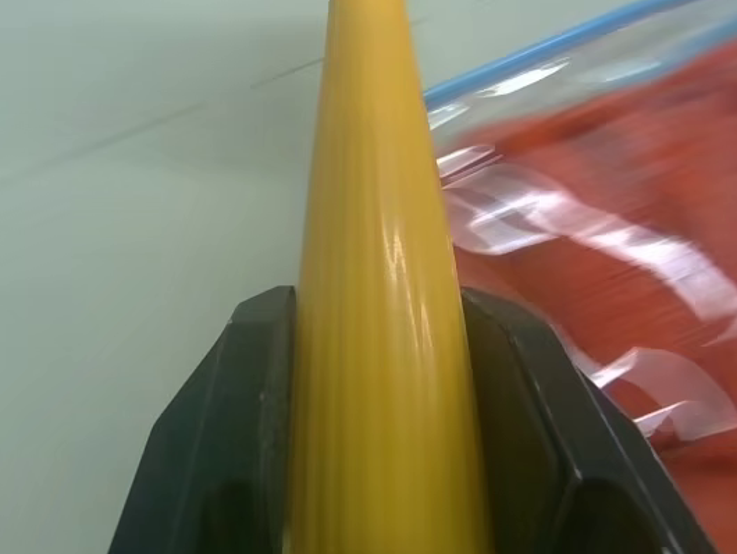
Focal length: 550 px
1. For this image, determine the depth of the spot at (422, 432).
7.4 cm
2. For this image, determine the depth of the spot at (499, 486).
7.4 cm
3. For this image, determine the depth of the spot at (335, 405).
7.7 cm
4. For this image, determine the depth of the spot at (383, 553).
6.8 cm
5. For this image, determine the depth of the spot at (409, 107).
10.9 cm
6. For this image, determine the depth of the spot at (445, 262).
9.2 cm
7. If you measured straight from the spot at (499, 486) to the spot at (409, 107) with a ruler, what would you get?
7.1 cm
